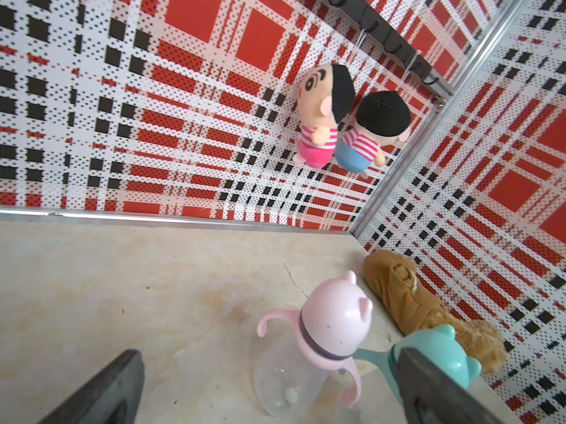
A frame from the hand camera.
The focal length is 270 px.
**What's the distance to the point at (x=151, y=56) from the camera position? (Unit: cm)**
Its depth is about 38.2 cm.

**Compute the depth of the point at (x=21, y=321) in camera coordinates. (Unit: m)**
Estimated at 0.275 m.

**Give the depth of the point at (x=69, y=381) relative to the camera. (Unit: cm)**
About 25.6 cm.

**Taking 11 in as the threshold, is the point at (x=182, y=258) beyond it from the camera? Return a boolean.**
true

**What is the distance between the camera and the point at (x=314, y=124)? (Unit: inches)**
It's about 19.3 in away.

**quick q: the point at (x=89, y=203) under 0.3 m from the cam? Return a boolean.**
false

